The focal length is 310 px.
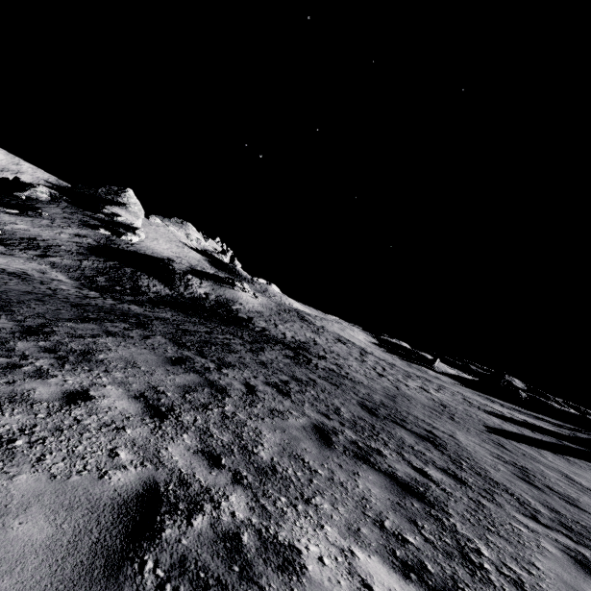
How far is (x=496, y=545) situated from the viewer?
3931 millimetres

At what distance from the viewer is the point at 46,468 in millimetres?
2488

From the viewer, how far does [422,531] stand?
3.67m

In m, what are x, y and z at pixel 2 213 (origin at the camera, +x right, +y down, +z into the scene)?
(-36.01, -9.96, 37.37)

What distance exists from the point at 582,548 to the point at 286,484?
5124mm

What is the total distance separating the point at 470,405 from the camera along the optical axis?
2173 cm

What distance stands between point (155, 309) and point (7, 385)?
1722 centimetres

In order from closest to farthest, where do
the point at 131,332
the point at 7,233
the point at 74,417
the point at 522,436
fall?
the point at 74,417 < the point at 131,332 < the point at 522,436 < the point at 7,233

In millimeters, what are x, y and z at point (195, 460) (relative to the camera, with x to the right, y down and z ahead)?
(-1156, 1919, 3522)

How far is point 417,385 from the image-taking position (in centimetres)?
2159

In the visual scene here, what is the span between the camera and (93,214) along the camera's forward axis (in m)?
59.9

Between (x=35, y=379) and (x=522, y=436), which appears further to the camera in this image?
(x=522, y=436)

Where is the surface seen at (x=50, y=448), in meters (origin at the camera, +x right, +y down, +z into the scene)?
(-2.24, 1.40, 2.76)

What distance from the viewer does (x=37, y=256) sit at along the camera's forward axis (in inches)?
1077

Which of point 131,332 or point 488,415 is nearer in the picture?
point 131,332

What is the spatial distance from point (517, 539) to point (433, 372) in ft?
185

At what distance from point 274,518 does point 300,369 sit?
9729mm

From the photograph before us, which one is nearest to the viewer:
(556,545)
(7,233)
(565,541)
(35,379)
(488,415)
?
(35,379)

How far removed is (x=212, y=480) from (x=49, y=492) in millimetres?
1461

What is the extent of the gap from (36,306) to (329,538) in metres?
10.7

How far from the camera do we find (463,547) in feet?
11.9

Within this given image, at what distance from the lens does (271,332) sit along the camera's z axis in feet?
84.8

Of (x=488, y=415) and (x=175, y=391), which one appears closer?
(x=175, y=391)
